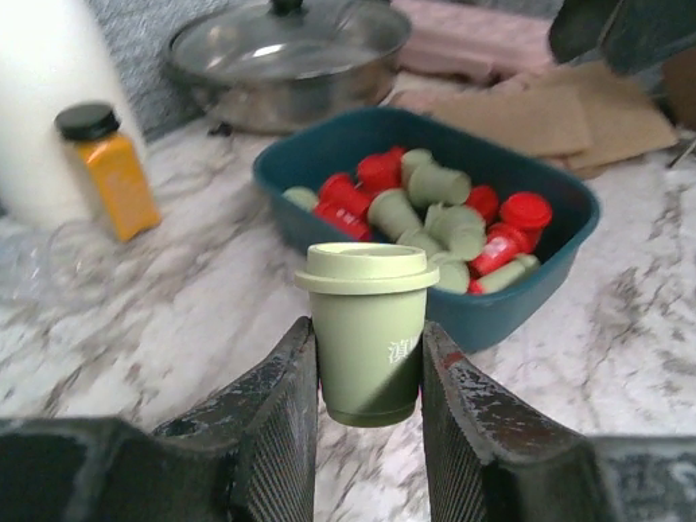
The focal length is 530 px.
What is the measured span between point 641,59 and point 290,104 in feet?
1.350

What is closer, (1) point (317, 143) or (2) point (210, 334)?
(2) point (210, 334)

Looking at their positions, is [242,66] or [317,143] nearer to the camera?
[317,143]

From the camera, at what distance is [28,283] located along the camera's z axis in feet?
1.364

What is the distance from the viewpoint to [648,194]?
460mm

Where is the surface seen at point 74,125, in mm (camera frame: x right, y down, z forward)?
(-197, -98, 392)

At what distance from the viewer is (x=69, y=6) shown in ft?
1.365

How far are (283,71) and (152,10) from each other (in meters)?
0.160

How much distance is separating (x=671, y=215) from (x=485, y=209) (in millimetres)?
169

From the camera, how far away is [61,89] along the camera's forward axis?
1.373 ft

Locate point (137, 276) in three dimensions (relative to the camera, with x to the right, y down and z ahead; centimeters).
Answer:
(-16.4, 1.2, 42.3)

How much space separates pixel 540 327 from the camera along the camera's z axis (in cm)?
35.4

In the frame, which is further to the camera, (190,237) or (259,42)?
(259,42)

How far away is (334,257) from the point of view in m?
0.122

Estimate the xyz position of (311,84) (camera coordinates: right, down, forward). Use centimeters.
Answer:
(-3.5, -17.1, 51.5)

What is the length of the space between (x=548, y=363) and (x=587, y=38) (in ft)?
0.638

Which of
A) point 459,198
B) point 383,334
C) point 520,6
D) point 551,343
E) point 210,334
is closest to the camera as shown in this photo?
point 383,334

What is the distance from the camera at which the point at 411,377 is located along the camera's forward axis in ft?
0.326

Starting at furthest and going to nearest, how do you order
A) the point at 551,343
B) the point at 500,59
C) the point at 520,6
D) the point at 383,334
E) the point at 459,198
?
the point at 520,6 > the point at 500,59 > the point at 459,198 > the point at 551,343 > the point at 383,334

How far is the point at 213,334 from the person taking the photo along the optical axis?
371mm

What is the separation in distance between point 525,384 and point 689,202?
0.264m

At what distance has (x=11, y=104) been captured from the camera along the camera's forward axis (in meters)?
0.406

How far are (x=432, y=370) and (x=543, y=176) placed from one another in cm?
32.0
